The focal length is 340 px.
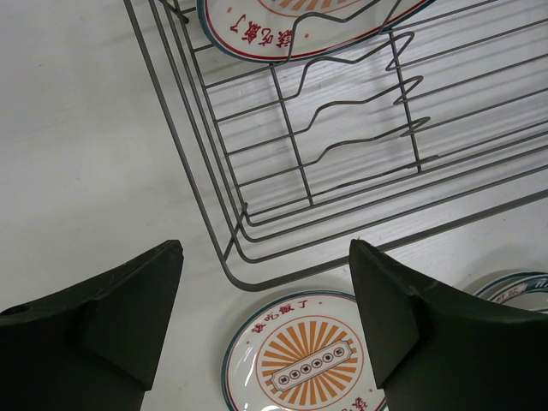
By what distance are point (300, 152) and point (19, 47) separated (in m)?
0.262

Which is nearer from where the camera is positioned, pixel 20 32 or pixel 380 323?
pixel 380 323

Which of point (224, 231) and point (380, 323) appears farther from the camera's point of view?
point (224, 231)

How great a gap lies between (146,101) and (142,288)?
24.6cm

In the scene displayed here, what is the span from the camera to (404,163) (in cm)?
34.3

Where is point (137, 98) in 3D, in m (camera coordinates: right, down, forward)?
(-0.127, -0.102, 0.304)

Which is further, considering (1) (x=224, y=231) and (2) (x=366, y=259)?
(1) (x=224, y=231)

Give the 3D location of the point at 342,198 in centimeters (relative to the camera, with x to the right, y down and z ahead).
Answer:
(6.8, -1.2, 34.4)

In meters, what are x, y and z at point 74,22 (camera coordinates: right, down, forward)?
(-0.173, -0.162, 0.285)

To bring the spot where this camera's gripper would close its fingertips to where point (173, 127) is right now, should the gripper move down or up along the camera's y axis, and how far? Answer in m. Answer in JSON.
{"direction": "up", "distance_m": 0.067}

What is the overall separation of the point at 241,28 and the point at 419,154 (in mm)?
215

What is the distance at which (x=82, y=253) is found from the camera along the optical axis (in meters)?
0.330

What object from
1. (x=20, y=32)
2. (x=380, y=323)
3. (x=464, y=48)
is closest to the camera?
(x=380, y=323)

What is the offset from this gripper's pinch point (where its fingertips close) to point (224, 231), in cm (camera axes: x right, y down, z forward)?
(-4.6, 0.5, 19.1)

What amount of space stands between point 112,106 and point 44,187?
10.2 cm

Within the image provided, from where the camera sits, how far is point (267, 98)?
31.5 centimetres

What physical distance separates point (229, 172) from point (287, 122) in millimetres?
73

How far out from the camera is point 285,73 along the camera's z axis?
312mm

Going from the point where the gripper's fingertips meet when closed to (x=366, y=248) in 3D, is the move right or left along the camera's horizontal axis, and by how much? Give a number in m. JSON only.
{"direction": "right", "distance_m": 0.040}

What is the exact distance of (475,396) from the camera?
0.060 meters

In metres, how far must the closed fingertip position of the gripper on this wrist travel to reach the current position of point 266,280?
0.178

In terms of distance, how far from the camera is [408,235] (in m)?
0.361

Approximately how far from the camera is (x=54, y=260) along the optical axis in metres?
0.328

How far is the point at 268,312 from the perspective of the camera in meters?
0.351

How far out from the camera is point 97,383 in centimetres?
8.1

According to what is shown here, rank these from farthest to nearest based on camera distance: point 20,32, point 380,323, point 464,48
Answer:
1. point 464,48
2. point 20,32
3. point 380,323

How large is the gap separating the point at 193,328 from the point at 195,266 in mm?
71
